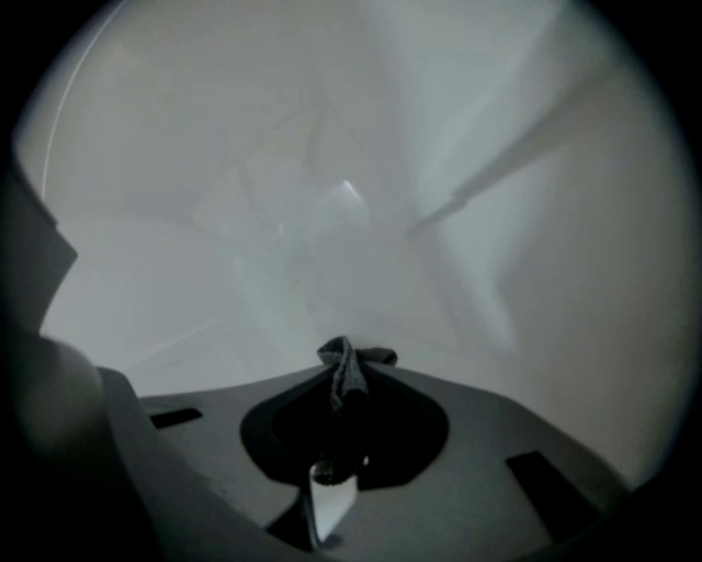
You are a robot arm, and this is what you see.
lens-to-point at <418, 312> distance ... 12.1cm
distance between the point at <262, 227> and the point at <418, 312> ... 14.9cm
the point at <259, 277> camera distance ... 14.0cm
